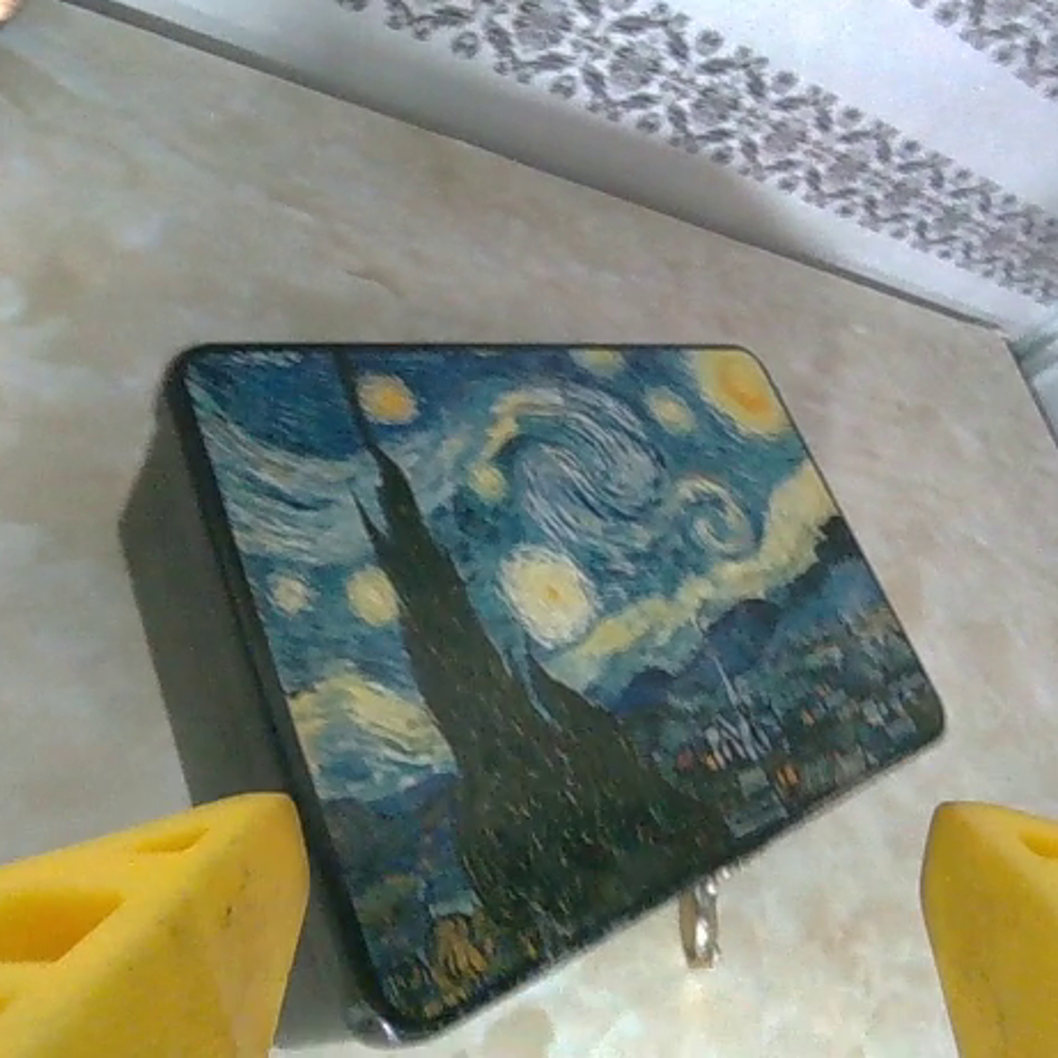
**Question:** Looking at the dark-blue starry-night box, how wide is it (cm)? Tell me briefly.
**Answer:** 17.6 cm wide.

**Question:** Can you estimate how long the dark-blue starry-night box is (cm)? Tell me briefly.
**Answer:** About 25.2 cm.

